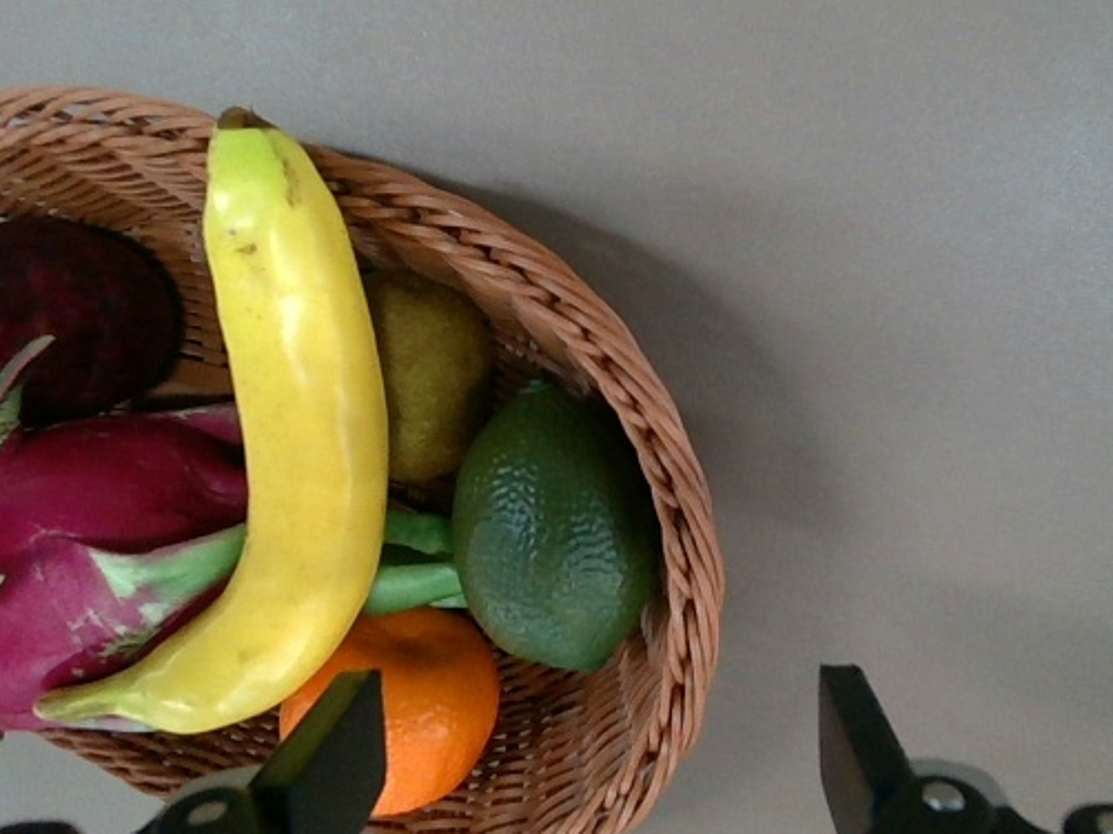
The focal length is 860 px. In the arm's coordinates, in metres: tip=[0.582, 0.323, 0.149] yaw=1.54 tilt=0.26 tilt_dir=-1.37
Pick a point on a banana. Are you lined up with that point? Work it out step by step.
Banana: pixel (293, 316)
Spot straight below the gripper: (689, 543)
Gap right in the image ≈ -0.104 m
Gap up in the image ≈ 0.066 m
Image right, in the arm's axes = (cos(yaw), sin(yaw)) = (cos(1.54), sin(1.54)) = (0.031, 1.000)
Image up, in the arm's axes = (-sin(yaw), cos(yaw)) = (-1.000, 0.031)
Move = gap right × image right + gap up × image up = -0.104 × (0.031, 1.000) + 0.066 × (-1.000, 0.031) = (-0.069, -0.102) m
New position = tip + move = (0.582, 0.323) + (-0.069, -0.102) = (0.513, 0.221) m
Length of the move = √((-0.069)² + (-0.102)²) = 0.123 m
Lined up (within 0.02 m)? 0.123 ≥ 0.02, so no
